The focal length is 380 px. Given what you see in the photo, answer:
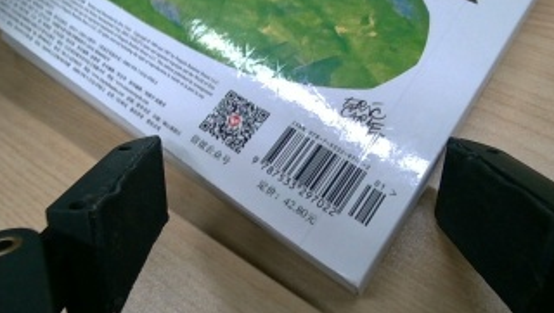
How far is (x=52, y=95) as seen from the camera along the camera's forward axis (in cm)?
15.0

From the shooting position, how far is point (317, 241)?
0.081 m

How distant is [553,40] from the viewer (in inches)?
4.79

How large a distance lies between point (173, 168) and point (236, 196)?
4.5 cm

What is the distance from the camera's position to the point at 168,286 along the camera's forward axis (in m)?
0.109

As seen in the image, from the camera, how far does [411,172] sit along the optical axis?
0.276 ft

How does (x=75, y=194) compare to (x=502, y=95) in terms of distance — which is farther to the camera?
(x=502, y=95)

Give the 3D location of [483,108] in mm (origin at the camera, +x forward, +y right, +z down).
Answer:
(116, 63, -15)

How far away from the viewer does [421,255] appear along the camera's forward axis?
101 mm

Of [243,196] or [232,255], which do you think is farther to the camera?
[232,255]

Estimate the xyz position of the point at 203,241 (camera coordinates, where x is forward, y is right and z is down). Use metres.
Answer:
(0.113, -0.022, 0.025)

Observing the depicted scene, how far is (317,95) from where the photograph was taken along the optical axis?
0.093 meters

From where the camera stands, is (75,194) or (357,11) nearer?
(75,194)

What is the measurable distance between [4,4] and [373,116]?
0.401 ft

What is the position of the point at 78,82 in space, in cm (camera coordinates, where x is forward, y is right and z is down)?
(10.4, -5.6, -2.1)

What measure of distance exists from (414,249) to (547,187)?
0.042 meters

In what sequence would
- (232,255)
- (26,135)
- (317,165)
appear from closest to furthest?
(317,165) → (232,255) → (26,135)

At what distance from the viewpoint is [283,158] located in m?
0.088

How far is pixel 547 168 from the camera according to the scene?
0.344 ft

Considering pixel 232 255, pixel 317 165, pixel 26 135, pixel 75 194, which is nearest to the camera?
pixel 75 194

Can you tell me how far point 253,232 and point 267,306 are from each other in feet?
0.068

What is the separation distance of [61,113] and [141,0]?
0.063 m

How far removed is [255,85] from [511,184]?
0.060 metres
